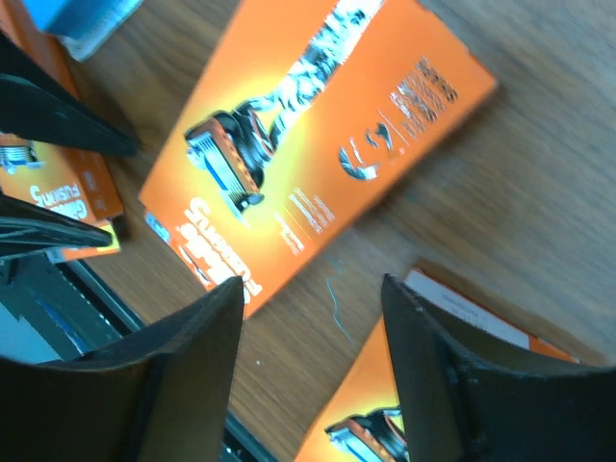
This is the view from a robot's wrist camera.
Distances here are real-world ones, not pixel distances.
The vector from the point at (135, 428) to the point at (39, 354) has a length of 47.4 cm.
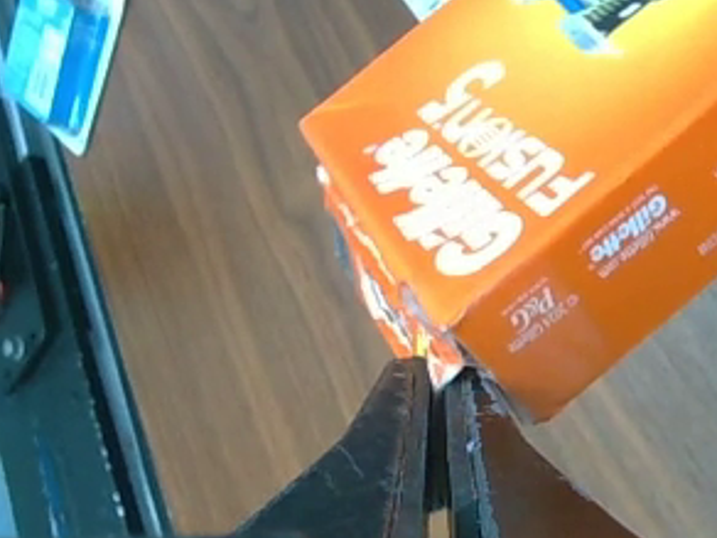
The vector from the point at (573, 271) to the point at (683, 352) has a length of 16.7 cm.
